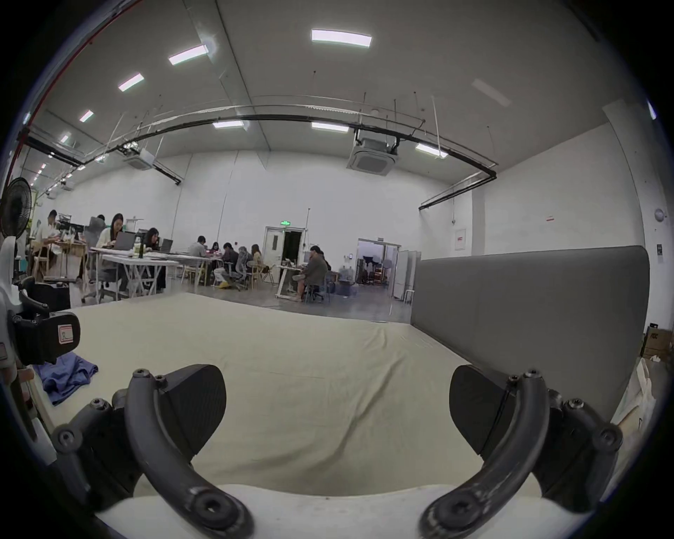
Q1. For this image, determine the depth of the point at (358, 179). Roughly is fine. Reply in plain English.
A1. The z-distance from the camera to the point at (358, 179) is 739 cm.

Q2. Estimate how far from the lens the point at (237, 210) is. Roughly is fine. Reply in plain English.
A2. The camera sees the point at (237, 210) at a depth of 690 cm.

Q3. What is the direct line distance between the point at (439, 133) and the point at (371, 437)? Roughly is fine. Reply in plain English.
A3. Straight-line distance, the point at (439, 133) to the point at (371, 437): 683 cm.

Q4. How do the point at (441, 332) and the point at (439, 133) compare, which is closer to the camera? Reply in plain English.
A4. When the point at (441, 332) and the point at (439, 133) are compared by distance to the camera, the closer is the point at (441, 332).

Q5. The point at (310, 260): more than 300 cm from the lens or not? (yes/no)
A5. Yes

Q6. Which is at less depth: the point at (371, 437) or the point at (428, 164)? Reply in plain English.
A6. Of the point at (428, 164) and the point at (371, 437), the one nearer the lens is the point at (371, 437).

Q7. What distance is there between the point at (237, 210) and the point at (358, 179)? Roughly is fine. Reply in plain English.
A7. The point at (237, 210) and the point at (358, 179) are 492 cm apart.

Q8. The point at (441, 332) to the point at (428, 164), how far? Roughly is fine. Reply in plain English.
A8. The estimated distance from the point at (428, 164) to the point at (441, 332) is 774 cm.

